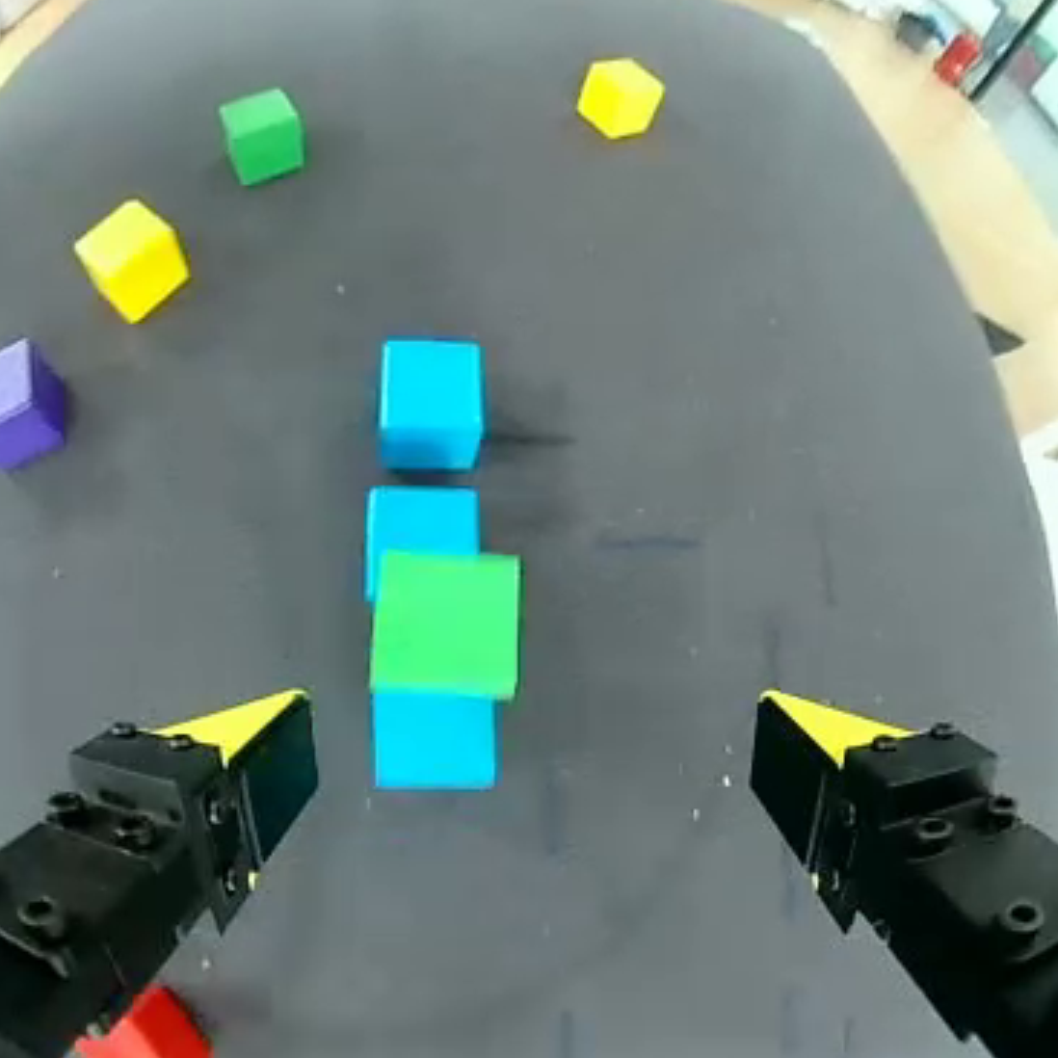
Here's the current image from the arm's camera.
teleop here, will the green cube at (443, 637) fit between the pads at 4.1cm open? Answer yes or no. Yes.
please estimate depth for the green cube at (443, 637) 12.1cm.
